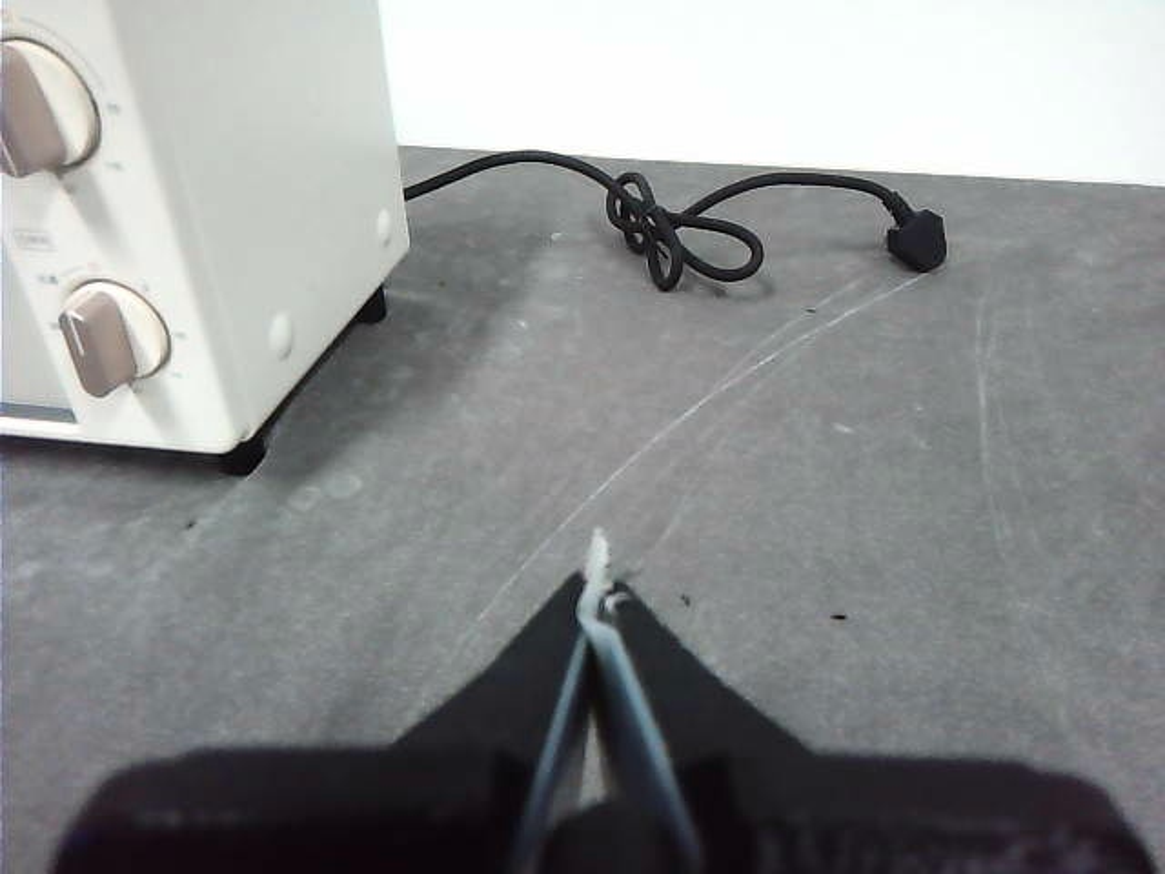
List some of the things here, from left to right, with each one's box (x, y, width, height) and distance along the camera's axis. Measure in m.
1. white toaster oven: [0, 0, 408, 455], 0.273 m
2. black power cord: [404, 151, 543, 140], 0.512 m

